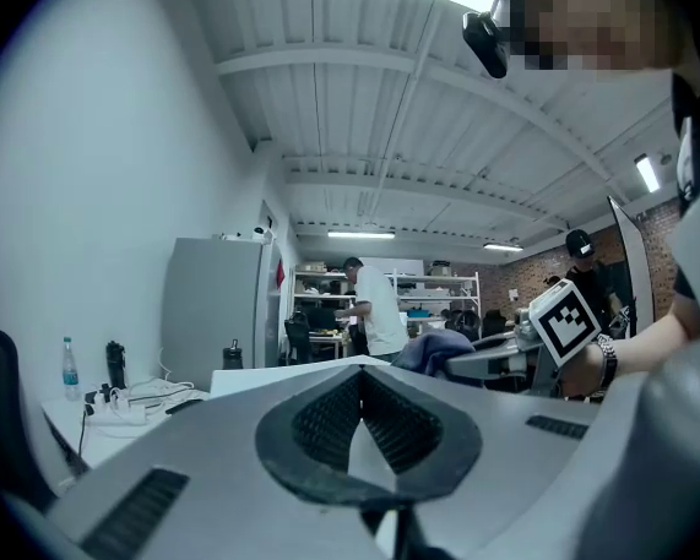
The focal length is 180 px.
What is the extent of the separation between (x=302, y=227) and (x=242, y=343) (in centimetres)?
331.2

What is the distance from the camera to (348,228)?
12.483 ft

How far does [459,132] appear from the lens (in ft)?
4.633

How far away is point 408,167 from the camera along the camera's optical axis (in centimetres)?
204.6

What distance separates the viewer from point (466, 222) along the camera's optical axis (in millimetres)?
3219

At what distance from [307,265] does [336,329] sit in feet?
4.282

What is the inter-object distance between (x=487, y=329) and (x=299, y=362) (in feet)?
11.048

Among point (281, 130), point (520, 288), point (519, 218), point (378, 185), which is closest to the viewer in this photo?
point (281, 130)

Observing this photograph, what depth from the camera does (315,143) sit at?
1.762 metres

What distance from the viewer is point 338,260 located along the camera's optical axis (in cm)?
421.4

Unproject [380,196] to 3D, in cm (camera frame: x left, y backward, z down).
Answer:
(-47.5, -273.1, -131.6)

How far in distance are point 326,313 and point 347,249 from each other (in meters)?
1.544

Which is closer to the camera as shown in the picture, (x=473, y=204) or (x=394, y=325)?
(x=394, y=325)

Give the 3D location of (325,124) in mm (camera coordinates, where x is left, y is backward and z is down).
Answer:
(261, -1513, -1554)

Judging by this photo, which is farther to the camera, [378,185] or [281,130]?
[378,185]

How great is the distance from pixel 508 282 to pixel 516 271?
0.403 metres

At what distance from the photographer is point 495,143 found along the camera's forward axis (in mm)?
1401

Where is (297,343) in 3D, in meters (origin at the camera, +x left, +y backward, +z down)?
(0.703, -2.355, 0.848)

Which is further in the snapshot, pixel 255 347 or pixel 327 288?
pixel 327 288

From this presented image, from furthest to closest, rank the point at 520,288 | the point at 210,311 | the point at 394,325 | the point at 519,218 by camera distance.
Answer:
1. the point at 520,288
2. the point at 519,218
3. the point at 394,325
4. the point at 210,311

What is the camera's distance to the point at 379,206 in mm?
3017

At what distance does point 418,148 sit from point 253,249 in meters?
2.020

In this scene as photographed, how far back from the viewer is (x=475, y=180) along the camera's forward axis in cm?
207.2
